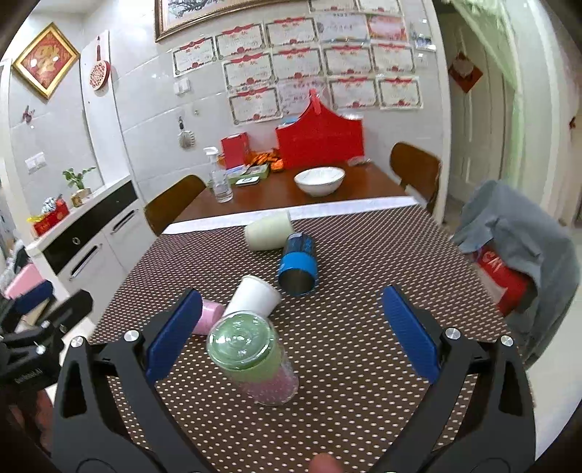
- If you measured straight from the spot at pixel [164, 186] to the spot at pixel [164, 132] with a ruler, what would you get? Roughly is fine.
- My estimate is 37 cm.
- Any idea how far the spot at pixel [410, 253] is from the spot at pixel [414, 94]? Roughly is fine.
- Roughly 110 cm in a straight line.
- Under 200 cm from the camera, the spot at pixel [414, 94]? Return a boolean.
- True
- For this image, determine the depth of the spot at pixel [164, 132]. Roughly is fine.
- 116 cm from the camera.
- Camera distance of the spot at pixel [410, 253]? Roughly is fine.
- That's 42 cm.
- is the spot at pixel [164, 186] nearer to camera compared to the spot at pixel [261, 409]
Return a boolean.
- False
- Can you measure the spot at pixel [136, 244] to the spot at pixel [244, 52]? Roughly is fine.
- About 140 cm apart.
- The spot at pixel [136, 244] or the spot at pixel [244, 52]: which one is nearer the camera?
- The spot at pixel [244, 52] is nearer the lens.
